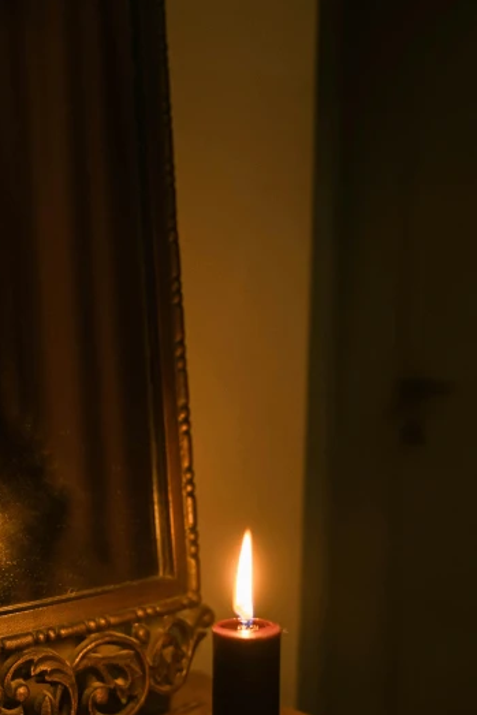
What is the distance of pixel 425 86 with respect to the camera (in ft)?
3.90

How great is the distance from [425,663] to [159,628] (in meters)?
0.46

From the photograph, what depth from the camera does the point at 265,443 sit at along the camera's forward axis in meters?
1.16

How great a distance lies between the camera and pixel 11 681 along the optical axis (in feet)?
2.36

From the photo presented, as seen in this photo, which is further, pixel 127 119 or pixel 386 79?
pixel 386 79

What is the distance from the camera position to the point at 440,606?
1.15 metres

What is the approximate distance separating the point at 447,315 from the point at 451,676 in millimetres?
485

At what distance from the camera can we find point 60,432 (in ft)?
2.73

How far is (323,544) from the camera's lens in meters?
1.26

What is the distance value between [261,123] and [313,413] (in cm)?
41

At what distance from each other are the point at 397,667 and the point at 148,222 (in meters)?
0.72

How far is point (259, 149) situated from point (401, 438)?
440mm

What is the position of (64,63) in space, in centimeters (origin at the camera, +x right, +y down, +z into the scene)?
(-18, -30, 88)

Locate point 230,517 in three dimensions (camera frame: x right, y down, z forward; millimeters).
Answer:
(-11, 210, 1101)

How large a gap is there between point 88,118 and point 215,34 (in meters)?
0.29

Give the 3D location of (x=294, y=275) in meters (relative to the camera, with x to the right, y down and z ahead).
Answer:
(0.08, -0.11, 1.20)

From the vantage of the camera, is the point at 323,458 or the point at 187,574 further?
the point at 323,458

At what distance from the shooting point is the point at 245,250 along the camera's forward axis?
113 centimetres

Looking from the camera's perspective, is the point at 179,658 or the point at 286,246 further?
the point at 286,246

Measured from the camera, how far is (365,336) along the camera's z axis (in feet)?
4.11

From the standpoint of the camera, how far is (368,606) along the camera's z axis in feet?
4.02
